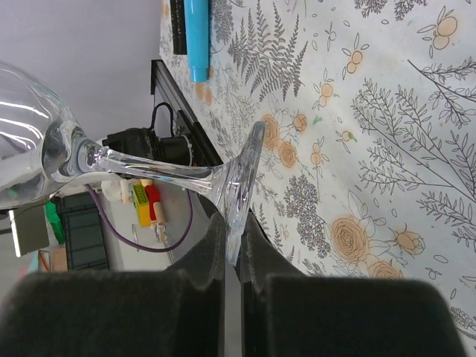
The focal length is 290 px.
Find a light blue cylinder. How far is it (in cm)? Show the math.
Location: (197, 26)
Opposite edges: (187, 41), (208, 41)
Span in pixels = 208 - 187 = 21 px
Actual span ≈ 3.1 cm
Depth = focal length * actual span / span in pixels = 290 * 3.1 / 21 = 42.8 cm
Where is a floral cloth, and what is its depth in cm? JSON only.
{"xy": [361, 87], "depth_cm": 21.4}
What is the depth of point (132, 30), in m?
0.65
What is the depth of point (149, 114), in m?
0.82
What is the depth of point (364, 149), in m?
0.22
